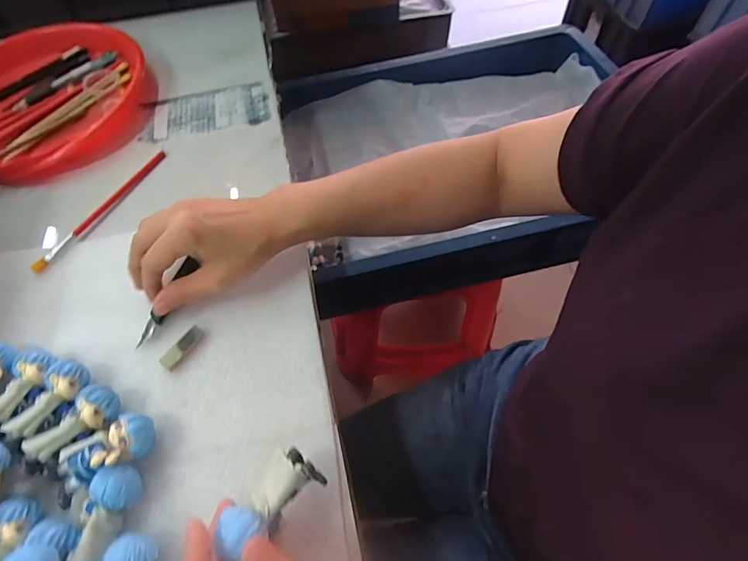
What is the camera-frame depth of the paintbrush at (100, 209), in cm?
41.9
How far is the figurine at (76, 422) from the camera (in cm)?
28.9
